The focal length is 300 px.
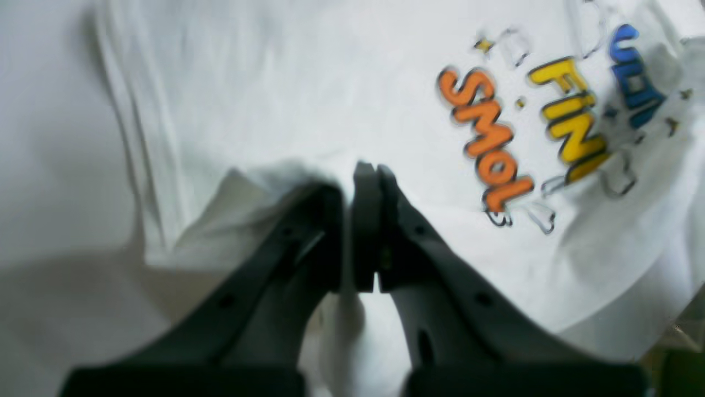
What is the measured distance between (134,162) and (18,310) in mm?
111

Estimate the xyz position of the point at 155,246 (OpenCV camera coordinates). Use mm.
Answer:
(-135, 30, 198)

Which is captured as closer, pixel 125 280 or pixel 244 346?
pixel 244 346

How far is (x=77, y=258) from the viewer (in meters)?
0.190

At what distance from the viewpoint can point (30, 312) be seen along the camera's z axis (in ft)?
0.587

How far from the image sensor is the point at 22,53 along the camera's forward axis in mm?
192

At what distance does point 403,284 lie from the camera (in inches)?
3.56

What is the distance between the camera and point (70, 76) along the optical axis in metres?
0.201

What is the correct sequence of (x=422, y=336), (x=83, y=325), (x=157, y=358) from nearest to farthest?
1. (x=157, y=358)
2. (x=422, y=336)
3. (x=83, y=325)

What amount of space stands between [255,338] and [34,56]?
268 millimetres

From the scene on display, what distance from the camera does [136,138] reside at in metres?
0.196

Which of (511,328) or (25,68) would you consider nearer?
(511,328)

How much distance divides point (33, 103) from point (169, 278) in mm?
147

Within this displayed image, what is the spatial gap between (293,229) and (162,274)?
0.535ft

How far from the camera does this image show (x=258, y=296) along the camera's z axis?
64 mm

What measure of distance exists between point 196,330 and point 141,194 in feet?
0.593

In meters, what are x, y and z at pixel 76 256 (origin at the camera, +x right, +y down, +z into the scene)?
(-0.182, 0.035, 0.190)

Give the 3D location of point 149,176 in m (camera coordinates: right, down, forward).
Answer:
(-0.137, -0.016, 0.195)

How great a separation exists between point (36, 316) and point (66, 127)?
0.122 m

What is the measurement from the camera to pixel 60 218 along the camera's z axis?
0.191 meters

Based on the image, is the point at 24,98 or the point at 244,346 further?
the point at 24,98

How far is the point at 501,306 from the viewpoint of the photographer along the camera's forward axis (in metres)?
0.063

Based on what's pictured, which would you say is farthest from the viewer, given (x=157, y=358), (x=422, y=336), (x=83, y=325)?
(x=83, y=325)
